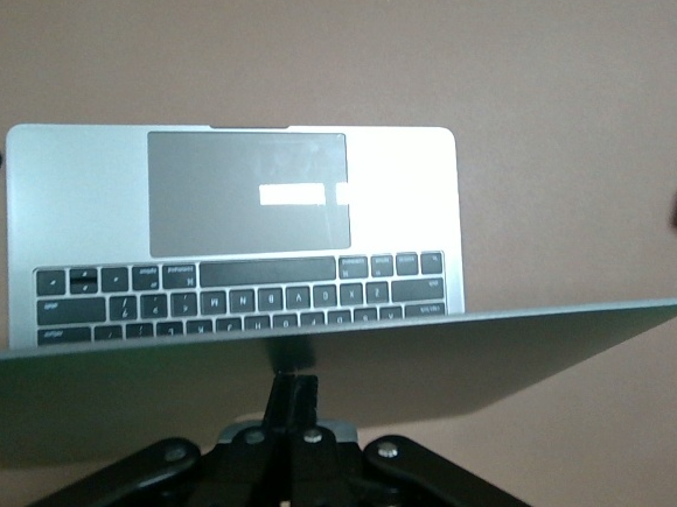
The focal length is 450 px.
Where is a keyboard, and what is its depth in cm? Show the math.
Location: (159, 300)
Edges: (36, 307), (445, 280)
Size in pixels = √((445 − 36)² + (307 − 280)²) = 410 px
Real size ≈ 27.2 cm
Depth = focal length × real size / size in pixels = 450 × 27.2 / 410 = 29.9 cm
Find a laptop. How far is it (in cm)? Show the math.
Location: (153, 233)
Edges: (9, 237), (459, 229)
Size in pixels = √((459 − 9)² + (237 − 229)²) = 450 px
Real size ≈ 30.2 cm
Depth = focal length × real size / size in pixels = 450 × 30.2 / 450 = 30.2 cm
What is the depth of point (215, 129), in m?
0.31
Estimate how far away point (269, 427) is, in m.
0.12
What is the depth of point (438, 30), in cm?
35.0
